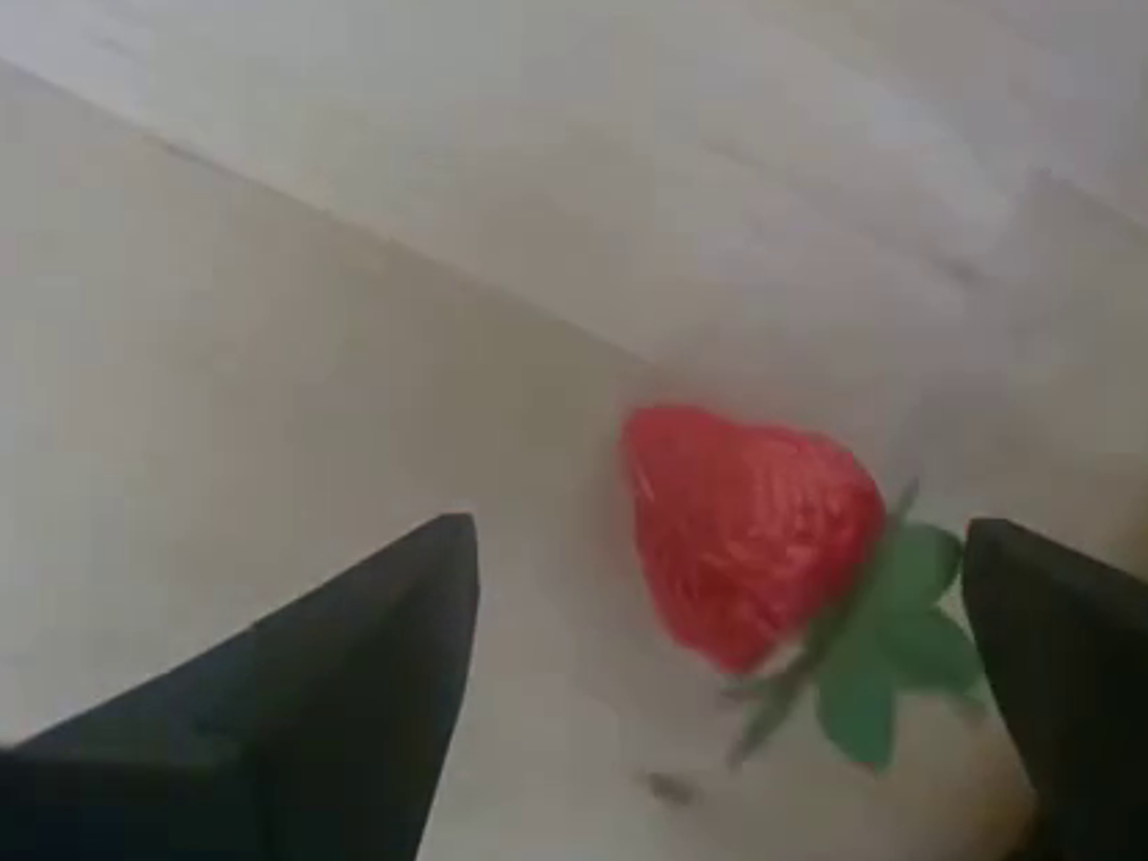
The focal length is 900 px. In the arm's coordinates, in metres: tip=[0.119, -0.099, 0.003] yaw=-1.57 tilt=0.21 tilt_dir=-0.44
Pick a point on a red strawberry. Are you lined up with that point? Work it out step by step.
Red strawberry: pixel (743, 531)
Where the gripper would land: (738, 568)
Offset right in the picture ≈ -0.001 m
Offset up in the picture ≈ 0.008 m
Picture right, in the arm's axes = (cos(yaw), sin(yaw)) = (cos(-1.57), sin(-1.57)) = (0.001, -1.000)
Picture up, in the arm's axes = (-sin(yaw), cos(yaw)) = (1.000, 0.001)
Move = offset right × picture right + offset up × picture up = -0.001 × (0.001, -1.000) + 0.008 × (1.000, 0.001) = (0.008, 0.001) m
Goal = tip + move = (0.119, -0.099) + (0.008, 0.001) = (0.127, -0.098) m
Length of the move = √(0.008² + 0.001²) = 0.008 m
Lined up (within 0.02 m)? 0.008 < 0.02, so yes
